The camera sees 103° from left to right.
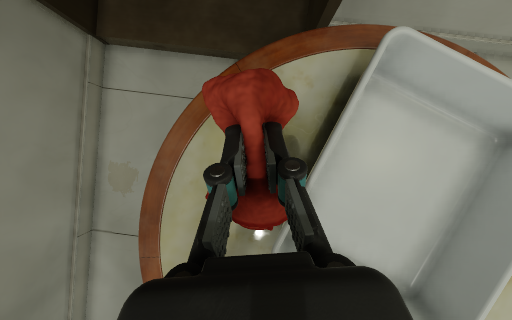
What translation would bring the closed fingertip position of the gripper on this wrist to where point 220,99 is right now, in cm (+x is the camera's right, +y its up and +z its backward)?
(-2.3, 3.4, -0.1)

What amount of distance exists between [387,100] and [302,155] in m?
0.135

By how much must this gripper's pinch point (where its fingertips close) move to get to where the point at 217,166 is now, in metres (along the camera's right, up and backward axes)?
(-0.019, -0.010, 0.031)

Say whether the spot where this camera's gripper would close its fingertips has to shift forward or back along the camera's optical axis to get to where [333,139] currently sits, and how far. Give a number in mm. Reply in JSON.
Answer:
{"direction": "forward", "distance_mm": 76}

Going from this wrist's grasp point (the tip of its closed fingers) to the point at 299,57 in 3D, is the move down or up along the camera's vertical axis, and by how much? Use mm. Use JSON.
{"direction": "up", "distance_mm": 133}

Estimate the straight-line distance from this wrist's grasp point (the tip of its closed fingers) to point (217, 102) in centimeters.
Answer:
4.2

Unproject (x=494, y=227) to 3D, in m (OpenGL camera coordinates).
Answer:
(0.282, -0.080, -0.241)

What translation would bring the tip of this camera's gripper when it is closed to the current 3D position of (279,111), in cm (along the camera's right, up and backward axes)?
(1.6, 2.6, -0.1)

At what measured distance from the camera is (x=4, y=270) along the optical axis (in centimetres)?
58.5

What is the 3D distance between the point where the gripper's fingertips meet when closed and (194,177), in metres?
0.180

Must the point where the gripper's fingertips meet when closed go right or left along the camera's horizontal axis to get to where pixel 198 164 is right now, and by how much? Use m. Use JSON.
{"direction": "left", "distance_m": 0.081}

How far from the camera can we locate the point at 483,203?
0.261 meters

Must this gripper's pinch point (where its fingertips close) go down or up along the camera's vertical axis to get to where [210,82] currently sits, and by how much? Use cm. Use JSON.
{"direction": "up", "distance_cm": 4.8}

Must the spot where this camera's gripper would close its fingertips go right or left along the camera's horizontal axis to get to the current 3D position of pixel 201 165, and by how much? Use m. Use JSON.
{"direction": "left", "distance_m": 0.077}

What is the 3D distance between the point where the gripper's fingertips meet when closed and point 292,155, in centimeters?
15.8

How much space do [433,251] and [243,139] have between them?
1.081ft

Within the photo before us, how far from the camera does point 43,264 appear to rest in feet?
2.282

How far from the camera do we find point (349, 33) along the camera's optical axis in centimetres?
27.4

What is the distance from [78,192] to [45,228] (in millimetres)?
147

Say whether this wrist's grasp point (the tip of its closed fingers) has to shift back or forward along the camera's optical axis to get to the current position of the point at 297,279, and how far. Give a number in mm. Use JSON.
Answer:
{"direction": "back", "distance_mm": 85}
